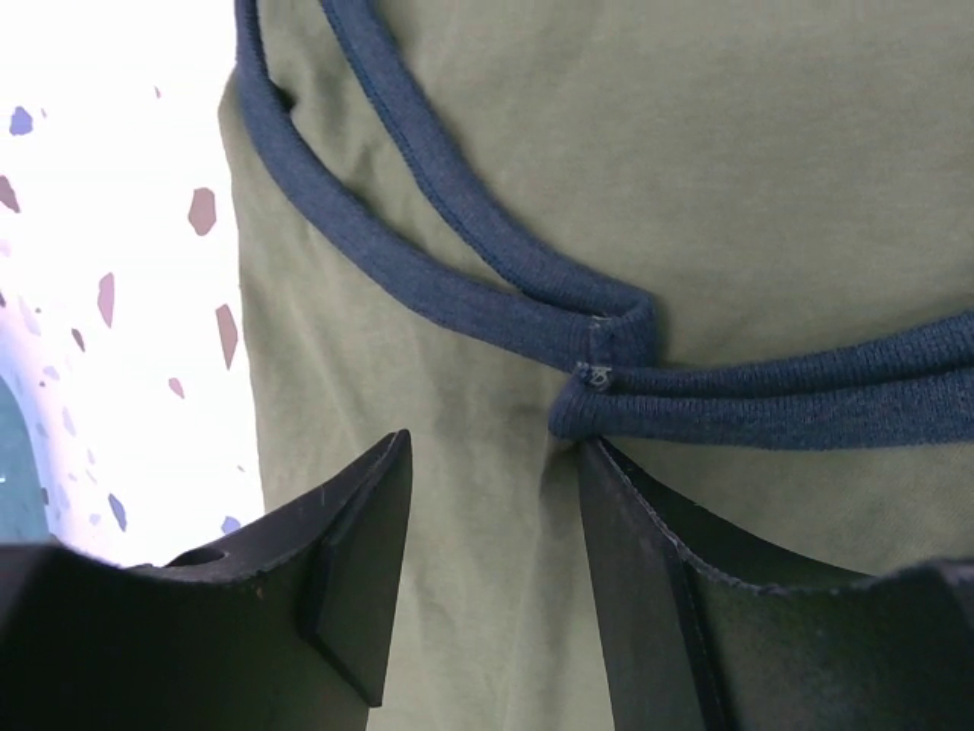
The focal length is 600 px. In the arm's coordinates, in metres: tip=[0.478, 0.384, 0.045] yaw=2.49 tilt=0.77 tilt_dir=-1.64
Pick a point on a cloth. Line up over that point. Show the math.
Cloth: at (758, 166)
Going straight down, the gripper lands at: (526, 424)
Error right in the picture ≈ 0.052 m
Error up in the picture ≈ 0.066 m
Picture right, in the arm's axes = (cos(yaw), sin(yaw)) = (cos(2.49), sin(2.49)) = (-0.795, 0.606)
Picture up, in the arm's axes = (-sin(yaw), cos(yaw)) = (-0.606, -0.795)
Move = error right × picture right + error up × picture up = 0.052 × (-0.795, 0.606) + 0.066 × (-0.606, -0.795) = (-0.081, -0.021) m
Goal = tip + move = (0.478, 0.384) + (-0.081, -0.021) = (0.397, 0.363) m
Distance to move = √((-0.081)² + (-0.021)²) = 0.084 m
Already lined up (within 0.02 m)? 0.084 ≥ 0.02, so no
